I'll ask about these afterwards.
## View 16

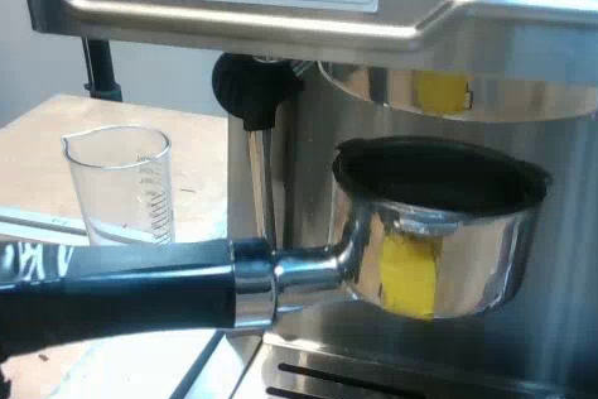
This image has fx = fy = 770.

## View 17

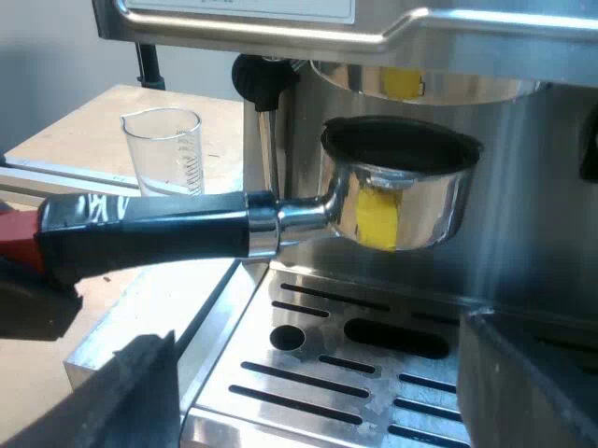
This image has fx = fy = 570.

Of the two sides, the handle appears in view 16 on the left.
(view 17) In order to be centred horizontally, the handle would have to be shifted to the right.
